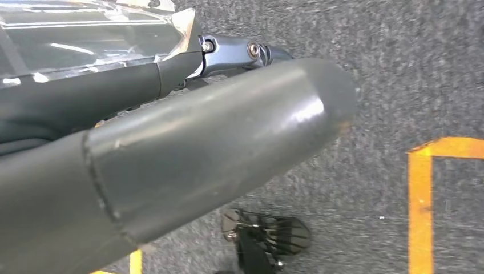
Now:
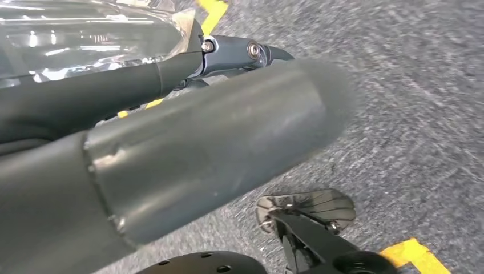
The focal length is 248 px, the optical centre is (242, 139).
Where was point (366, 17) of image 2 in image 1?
[358, 72]
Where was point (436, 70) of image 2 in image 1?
[397, 140]
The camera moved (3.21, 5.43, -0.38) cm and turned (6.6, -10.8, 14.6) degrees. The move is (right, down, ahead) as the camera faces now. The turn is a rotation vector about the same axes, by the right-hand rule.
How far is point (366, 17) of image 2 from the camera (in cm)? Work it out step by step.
In image 1: (358, 72)
Lens distortion: small
Corrected for the turn = (358, 72) rotated by (-6.6, 10.8, -14.6) degrees = (396, 61)
Shift in y = 61 − 17 = 44 px
Pixels from centre = 61 − 139 = -78 px
Depth = (focal length × move down − pixels from centre × move ahead) / shift = (248 × 5.43 − (-78) × (-0.38)) / 44 = (1346.64 − 29.64) / 44 = 1317 / 44 = 29.9 cm
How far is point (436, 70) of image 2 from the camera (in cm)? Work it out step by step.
In image 1: (397, 140)
Lens distortion: small
Corrected for the turn = (397, 140) rotated by (-6.6, 10.8, -14.6) degrees = (469, 119)
Shift in y = 119 − 70 = 49 px
Pixels from centre = 119 − 139 = -20 px
Depth = (focal length × move down − pixels from centre × move ahead) / shift = (248 × 5.43 − (-20) × (-0.38)) / 49 = (1346.64 − 7.6) / 49 = 1339.04 / 49 = 27.3 cm
